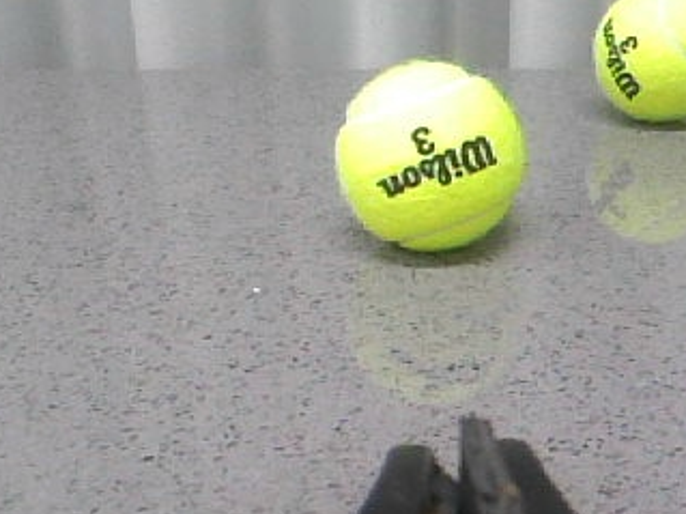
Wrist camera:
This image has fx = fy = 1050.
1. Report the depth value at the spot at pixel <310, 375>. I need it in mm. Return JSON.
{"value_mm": 317}
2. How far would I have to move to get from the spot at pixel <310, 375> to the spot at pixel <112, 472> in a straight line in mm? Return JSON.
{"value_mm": 65}
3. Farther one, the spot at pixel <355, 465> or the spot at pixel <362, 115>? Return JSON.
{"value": "spot at pixel <362, 115>"}
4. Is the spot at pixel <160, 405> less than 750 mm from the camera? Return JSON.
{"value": true}
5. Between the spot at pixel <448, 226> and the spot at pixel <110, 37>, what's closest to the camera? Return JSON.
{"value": "spot at pixel <448, 226>"}
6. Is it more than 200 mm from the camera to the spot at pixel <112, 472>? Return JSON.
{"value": true}
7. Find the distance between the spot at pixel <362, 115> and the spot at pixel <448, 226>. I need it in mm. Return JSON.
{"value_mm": 51}
